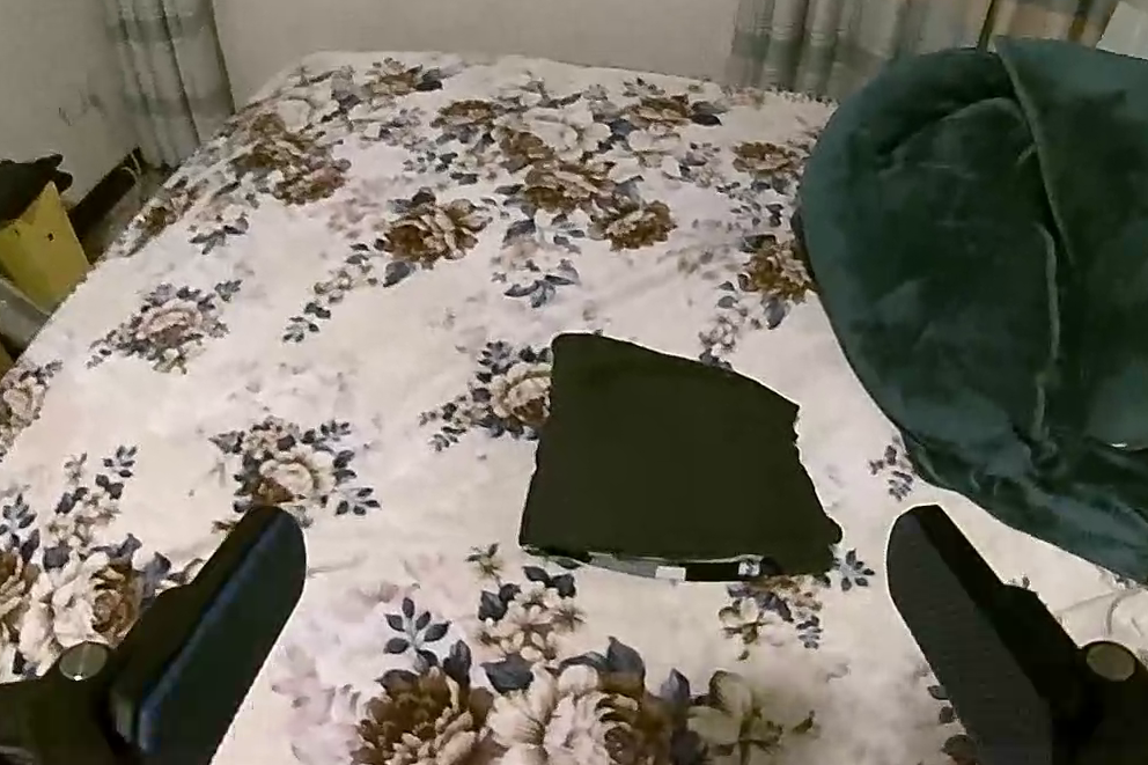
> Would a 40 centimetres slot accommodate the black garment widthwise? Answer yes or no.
yes
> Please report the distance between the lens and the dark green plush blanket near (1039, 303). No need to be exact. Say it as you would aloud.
seventy-three centimetres
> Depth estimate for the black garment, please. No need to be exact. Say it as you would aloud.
seventy-two centimetres
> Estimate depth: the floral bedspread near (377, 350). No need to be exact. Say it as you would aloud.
eighty-one centimetres
